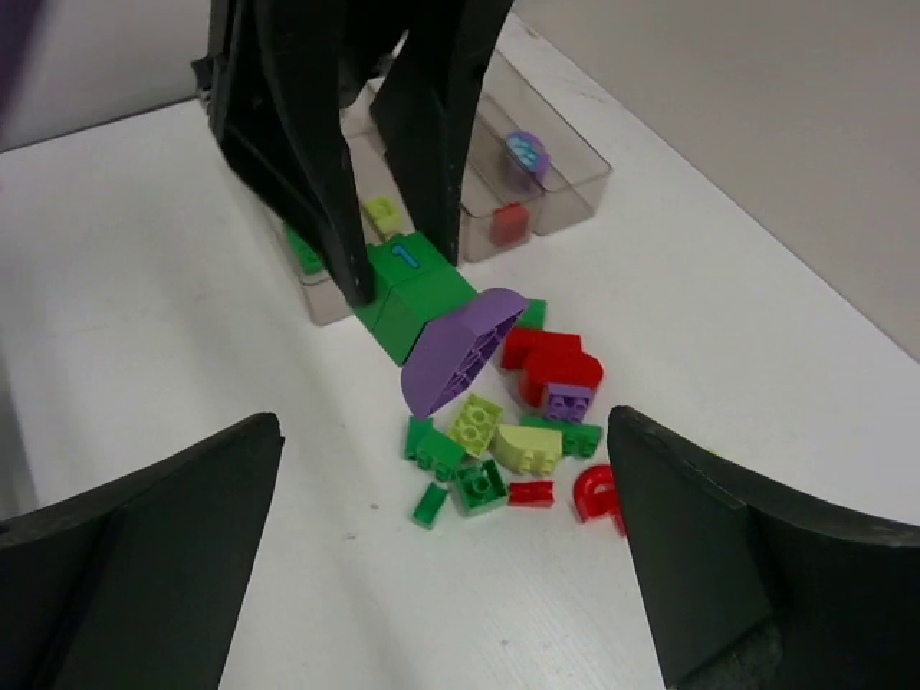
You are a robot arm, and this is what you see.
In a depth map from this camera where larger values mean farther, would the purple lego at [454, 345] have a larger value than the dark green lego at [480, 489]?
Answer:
no
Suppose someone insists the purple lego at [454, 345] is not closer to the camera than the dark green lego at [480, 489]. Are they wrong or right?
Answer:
wrong
